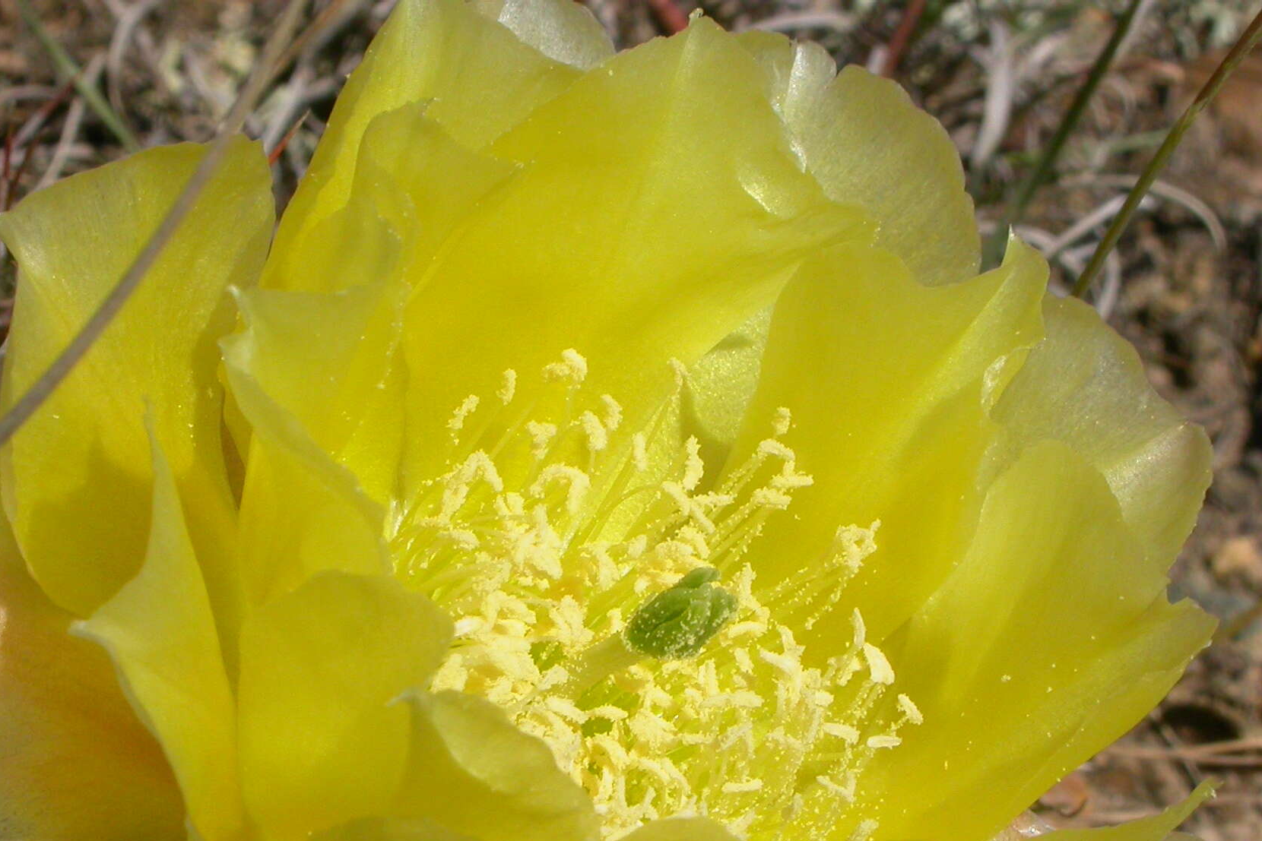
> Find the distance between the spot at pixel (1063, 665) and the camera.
4.6 inches.
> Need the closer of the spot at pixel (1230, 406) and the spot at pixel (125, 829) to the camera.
The spot at pixel (125, 829).
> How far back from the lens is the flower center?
4.8 inches.
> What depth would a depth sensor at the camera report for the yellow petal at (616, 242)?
4.8 inches.
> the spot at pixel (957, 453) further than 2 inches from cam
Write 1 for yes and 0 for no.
1
